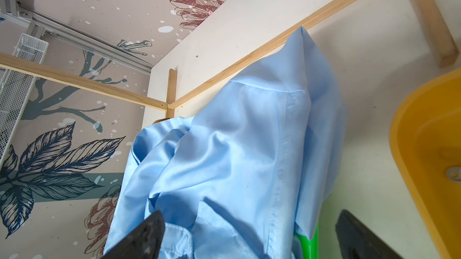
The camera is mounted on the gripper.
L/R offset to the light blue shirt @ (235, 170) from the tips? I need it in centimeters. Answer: Just about 1.4cm to the left.
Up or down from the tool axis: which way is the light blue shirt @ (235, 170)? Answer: Go down.
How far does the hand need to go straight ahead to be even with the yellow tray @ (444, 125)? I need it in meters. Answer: That'd be 0.088m.
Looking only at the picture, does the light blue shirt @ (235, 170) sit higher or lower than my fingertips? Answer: In the picture, the light blue shirt @ (235, 170) appears higher than the fingertips.
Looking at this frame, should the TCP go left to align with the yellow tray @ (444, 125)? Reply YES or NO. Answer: NO
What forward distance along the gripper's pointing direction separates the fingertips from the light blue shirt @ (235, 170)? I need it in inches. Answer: Estimated 2.7in.
